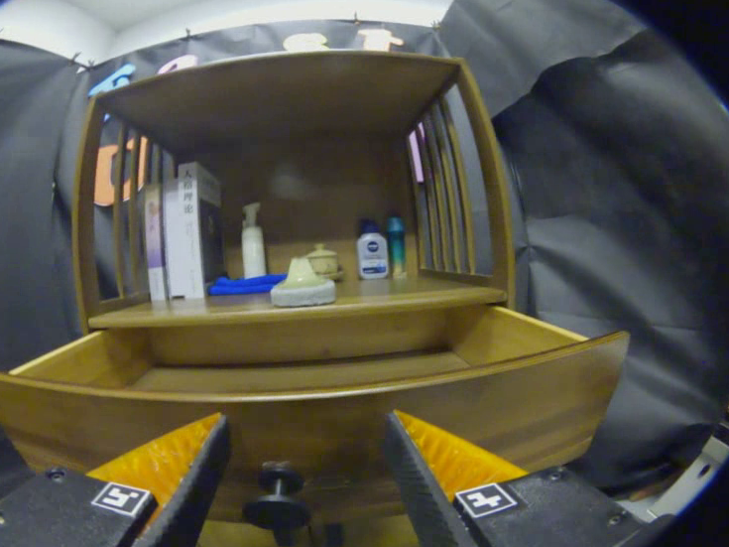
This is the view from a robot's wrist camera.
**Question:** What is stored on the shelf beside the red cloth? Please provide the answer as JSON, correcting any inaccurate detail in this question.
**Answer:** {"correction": "The cloth on the shelf is blue, not red.", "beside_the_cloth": ["books", "white pump bottle", "pale brush-like object"]}

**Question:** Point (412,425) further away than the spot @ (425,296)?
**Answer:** No

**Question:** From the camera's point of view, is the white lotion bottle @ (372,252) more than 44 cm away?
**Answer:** Yes

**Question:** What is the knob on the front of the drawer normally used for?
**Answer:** Pulling the drawer open or closed.

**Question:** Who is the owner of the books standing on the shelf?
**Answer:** The photo cannot show that.

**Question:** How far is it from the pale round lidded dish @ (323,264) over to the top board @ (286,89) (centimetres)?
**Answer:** 36.3

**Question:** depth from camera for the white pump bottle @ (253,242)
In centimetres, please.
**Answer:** 60.5

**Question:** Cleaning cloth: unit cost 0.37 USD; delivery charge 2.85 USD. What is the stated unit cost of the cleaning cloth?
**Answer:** 0.37 USD.

